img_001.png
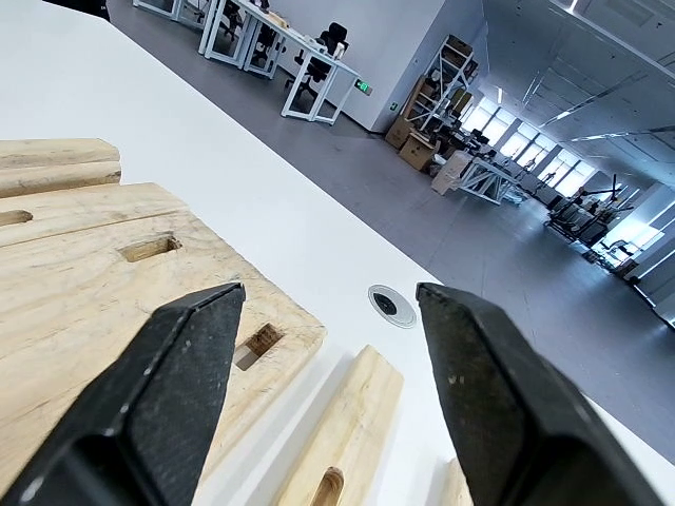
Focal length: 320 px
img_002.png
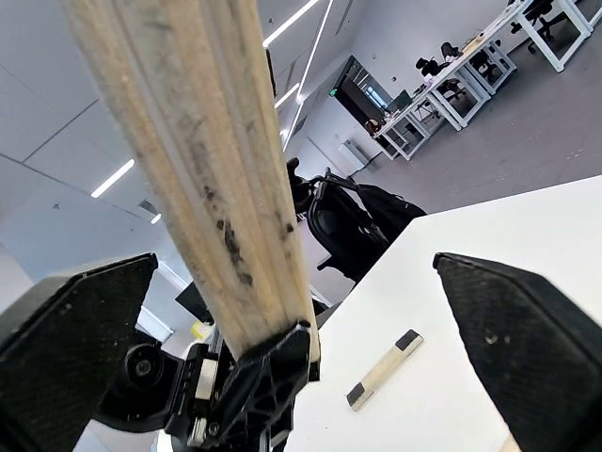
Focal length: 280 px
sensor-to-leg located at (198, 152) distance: 8 cm
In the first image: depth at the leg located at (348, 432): 17 cm
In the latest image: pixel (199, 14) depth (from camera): 6 cm
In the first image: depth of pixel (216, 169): 36 cm
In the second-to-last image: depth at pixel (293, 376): 19 cm
